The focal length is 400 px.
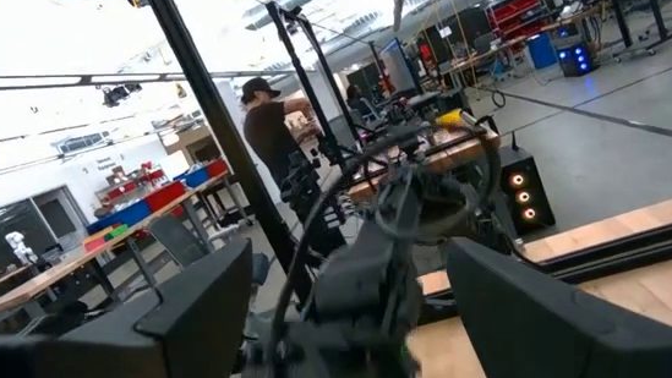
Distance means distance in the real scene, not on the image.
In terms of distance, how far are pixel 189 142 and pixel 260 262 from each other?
3231mm

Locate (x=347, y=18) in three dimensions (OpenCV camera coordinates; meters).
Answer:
(0.133, -2.135, 4.985)

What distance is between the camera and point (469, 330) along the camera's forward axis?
0.096 m

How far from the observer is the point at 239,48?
189.20 inches

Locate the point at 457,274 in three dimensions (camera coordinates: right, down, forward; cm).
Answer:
(3.0, 2.2, 10.2)

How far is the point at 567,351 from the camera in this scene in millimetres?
65

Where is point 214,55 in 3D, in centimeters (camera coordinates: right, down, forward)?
(-144.3, -158.6, 465.2)

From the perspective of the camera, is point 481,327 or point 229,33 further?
point 229,33

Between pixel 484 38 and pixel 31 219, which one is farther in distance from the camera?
pixel 484 38

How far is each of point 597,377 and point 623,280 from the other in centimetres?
76.3

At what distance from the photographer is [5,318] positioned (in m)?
3.082

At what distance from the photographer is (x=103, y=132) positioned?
16.401 ft

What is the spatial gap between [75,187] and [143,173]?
831mm

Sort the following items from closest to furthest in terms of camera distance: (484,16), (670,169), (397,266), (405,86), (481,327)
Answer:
1. (481,327)
2. (397,266)
3. (670,169)
4. (405,86)
5. (484,16)

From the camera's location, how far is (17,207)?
4.577 m

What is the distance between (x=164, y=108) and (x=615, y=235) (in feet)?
18.139

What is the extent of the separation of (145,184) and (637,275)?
5.414m

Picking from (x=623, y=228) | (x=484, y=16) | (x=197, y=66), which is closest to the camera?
(x=197, y=66)

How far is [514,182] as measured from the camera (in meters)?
2.461

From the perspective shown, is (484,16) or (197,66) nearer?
(197,66)

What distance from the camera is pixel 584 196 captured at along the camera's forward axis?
2.641 m

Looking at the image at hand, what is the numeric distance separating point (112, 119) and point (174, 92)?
878 millimetres

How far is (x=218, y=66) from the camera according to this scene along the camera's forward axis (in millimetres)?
4673
